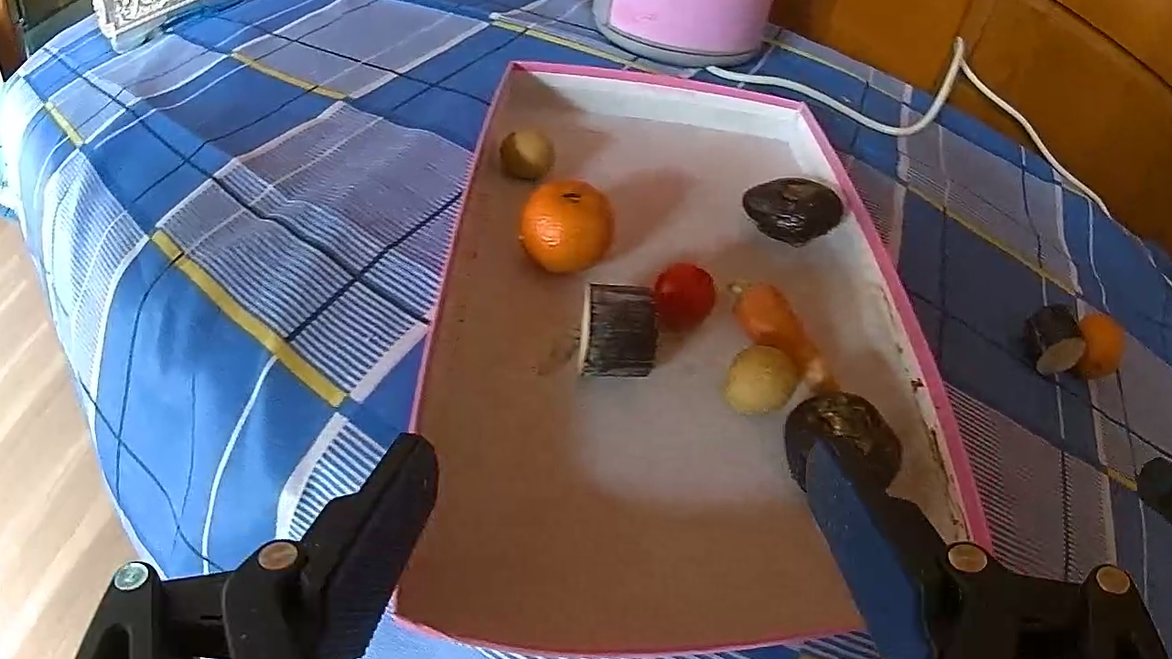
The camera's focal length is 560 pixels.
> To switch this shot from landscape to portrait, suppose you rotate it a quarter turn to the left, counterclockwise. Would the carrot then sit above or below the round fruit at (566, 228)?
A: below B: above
B
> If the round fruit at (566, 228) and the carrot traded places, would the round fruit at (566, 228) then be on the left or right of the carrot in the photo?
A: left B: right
B
